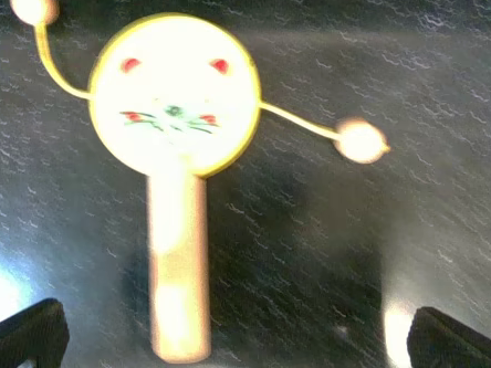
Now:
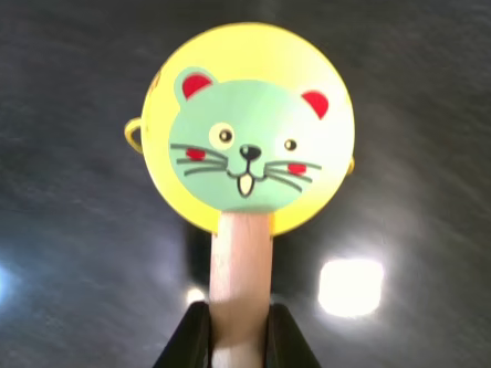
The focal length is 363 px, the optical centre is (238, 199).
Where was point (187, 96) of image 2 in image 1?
moved
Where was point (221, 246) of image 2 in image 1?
moved
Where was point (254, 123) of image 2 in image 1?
moved
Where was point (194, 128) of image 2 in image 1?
moved
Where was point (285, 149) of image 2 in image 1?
moved
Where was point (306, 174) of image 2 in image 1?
moved
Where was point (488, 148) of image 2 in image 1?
out of view
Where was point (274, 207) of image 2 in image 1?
moved
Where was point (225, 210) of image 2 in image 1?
moved
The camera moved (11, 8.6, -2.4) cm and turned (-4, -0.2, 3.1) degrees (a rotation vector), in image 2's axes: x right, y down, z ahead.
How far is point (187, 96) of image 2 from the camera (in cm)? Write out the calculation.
In image 1: it moved, so can't triangulate
Depth ≈ 7.7 cm
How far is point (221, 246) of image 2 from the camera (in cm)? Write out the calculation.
In image 1: it moved, so can't triangulate
Depth ≈ 8.3 cm
